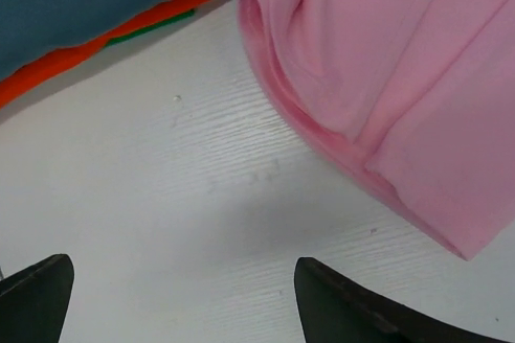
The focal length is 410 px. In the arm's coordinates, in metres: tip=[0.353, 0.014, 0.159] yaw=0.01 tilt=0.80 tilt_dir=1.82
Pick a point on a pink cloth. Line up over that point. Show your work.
Pink cloth: pixel (398, 64)
Going straight down, the gripper lands at: (239, 220)
Gap right in the picture ~ 0.098 m
Gap up in the picture ~ 0.100 m
Picture right, in the arm's axes = (cos(yaw), sin(yaw)) = (cos(0.01), sin(0.01)) = (1.000, 0.010)
Picture up, in the arm's axes = (-sin(yaw), cos(yaw)) = (-0.010, 1.000)
Move = gap right * picture right + gap up * picture up = 0.098 * (1.000, 0.010) + 0.100 * (-0.010, 1.000) = (0.097, 0.101) m
Target = tip + move = (0.353, 0.014) + (0.097, 0.101) = (0.450, 0.115) m
Distance to move = sqrt(0.097**2 + 0.101**2) = 0.140 m
Lined up before the move (within 0.02 m)? 0.140 >= 0.02, so no
